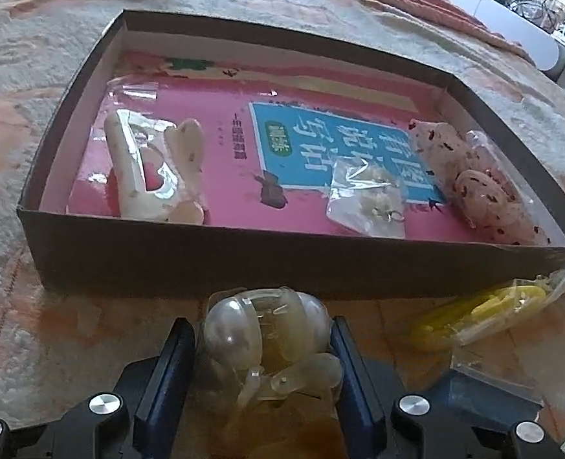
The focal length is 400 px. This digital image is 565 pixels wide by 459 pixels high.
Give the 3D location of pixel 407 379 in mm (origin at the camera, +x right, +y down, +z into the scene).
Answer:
(50, 58, 144)

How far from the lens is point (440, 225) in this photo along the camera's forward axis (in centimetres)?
21.8

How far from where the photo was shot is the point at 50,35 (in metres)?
0.284

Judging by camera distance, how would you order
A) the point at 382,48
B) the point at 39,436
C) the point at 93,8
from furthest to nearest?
1. the point at 382,48
2. the point at 93,8
3. the point at 39,436

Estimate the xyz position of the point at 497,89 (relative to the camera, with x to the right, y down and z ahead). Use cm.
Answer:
(32.0, -20.6, 50.3)

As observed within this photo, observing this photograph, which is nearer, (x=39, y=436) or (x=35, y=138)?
(x=39, y=436)

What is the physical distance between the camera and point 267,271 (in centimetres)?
13.7

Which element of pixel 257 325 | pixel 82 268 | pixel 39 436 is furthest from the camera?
pixel 82 268

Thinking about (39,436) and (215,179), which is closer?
(39,436)

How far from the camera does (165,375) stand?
8.8 cm

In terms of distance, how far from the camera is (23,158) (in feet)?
0.569

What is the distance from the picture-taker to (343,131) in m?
0.255

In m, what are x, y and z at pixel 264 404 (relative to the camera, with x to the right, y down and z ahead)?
(-0.004, 0.046, 0.097)

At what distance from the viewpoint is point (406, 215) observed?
0.214 m

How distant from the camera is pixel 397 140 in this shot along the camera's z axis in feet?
0.891

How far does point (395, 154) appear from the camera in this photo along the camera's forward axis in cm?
25.7

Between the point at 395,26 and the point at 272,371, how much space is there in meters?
0.634

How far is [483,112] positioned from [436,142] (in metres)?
0.141

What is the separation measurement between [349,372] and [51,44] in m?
0.339

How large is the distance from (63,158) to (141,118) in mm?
40

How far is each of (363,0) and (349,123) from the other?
0.486 m

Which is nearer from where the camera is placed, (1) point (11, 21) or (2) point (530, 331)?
(2) point (530, 331)

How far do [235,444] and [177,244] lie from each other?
0.208 ft
